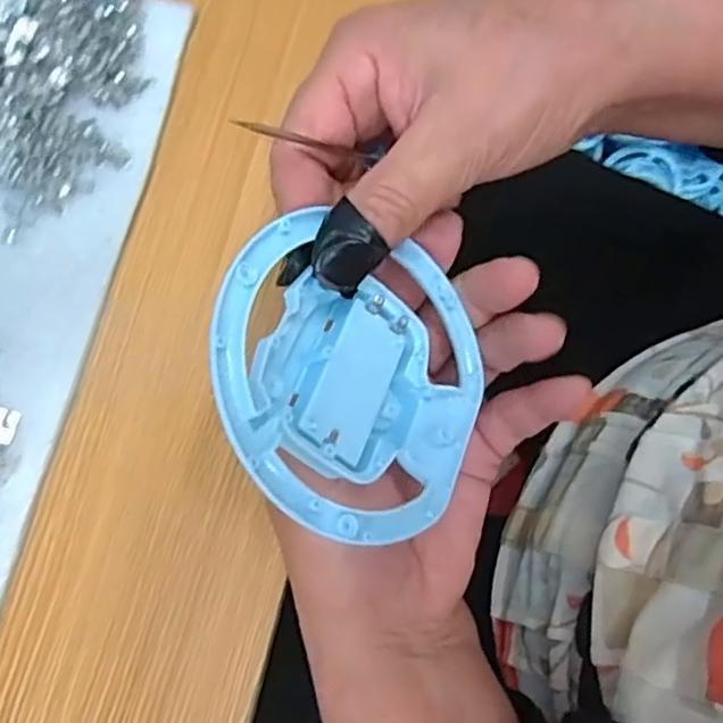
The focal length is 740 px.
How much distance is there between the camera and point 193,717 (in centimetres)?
29.2

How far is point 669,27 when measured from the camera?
0.235 metres

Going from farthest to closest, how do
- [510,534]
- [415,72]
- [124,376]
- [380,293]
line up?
1. [510,534]
2. [124,376]
3. [380,293]
4. [415,72]

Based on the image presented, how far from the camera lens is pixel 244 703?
0.958ft

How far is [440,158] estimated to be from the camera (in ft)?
0.728

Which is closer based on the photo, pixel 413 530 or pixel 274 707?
pixel 413 530

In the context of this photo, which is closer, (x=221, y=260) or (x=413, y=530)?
(x=413, y=530)

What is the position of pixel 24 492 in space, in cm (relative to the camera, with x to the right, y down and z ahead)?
(-13.8, 5.4, 30.6)

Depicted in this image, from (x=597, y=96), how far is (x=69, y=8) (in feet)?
0.798

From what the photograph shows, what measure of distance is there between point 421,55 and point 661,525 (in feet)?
0.667

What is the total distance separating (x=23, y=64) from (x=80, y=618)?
0.243 metres

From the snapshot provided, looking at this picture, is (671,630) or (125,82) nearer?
(671,630)

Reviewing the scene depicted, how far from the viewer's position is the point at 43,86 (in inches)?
13.27

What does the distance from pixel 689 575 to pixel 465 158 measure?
173mm

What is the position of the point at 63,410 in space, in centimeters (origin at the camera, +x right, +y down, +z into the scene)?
(-12.7, 2.1, 31.6)

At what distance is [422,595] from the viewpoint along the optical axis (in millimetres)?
268

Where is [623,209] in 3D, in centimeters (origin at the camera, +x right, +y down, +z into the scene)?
(16.4, -9.5, 46.7)

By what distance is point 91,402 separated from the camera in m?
0.317

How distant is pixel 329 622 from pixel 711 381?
0.197 metres

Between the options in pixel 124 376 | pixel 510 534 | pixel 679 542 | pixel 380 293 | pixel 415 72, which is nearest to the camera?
pixel 415 72

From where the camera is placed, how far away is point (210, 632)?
0.982ft

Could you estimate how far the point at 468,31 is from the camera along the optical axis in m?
0.224

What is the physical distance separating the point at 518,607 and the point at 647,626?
0.323 feet
